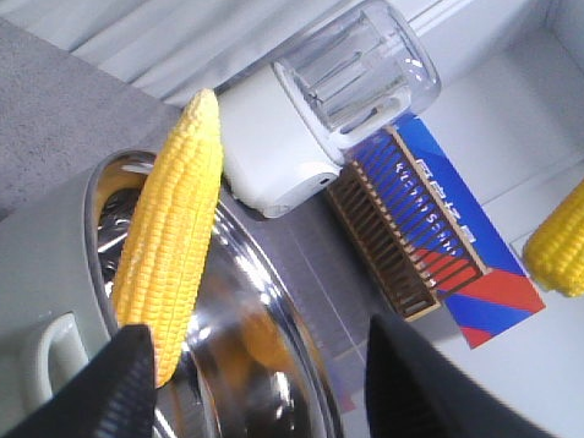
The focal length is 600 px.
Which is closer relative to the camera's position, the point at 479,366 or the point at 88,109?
the point at 88,109

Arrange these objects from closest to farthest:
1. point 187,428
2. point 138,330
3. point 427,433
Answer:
1. point 427,433
2. point 138,330
3. point 187,428

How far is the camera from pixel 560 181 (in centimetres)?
159.2

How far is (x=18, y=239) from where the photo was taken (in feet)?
0.926

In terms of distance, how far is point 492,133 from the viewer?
164.4 centimetres

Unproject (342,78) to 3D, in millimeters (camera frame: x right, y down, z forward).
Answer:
(81, -228, 979)

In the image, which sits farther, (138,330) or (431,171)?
(431,171)

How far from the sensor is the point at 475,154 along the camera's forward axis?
1654mm

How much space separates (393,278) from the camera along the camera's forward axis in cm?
152.2

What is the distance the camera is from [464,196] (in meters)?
1.613

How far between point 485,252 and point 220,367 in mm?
1201

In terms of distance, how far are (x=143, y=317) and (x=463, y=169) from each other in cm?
145.5

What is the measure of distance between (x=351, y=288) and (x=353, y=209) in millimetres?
258

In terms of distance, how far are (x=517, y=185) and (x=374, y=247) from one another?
1.377ft

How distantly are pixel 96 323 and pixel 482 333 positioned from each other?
1305mm

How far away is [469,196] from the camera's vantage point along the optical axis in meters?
1.619

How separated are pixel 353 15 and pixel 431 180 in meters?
0.738

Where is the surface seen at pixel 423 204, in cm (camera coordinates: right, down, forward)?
(29.0, -3.2, 135.7)

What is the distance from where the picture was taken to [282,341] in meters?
0.451

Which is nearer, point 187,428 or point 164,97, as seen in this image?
point 187,428

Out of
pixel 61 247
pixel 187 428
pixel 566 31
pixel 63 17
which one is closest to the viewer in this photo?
pixel 61 247

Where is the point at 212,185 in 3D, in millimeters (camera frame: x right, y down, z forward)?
(-45, -19, 341)

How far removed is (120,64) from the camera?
2.571 ft
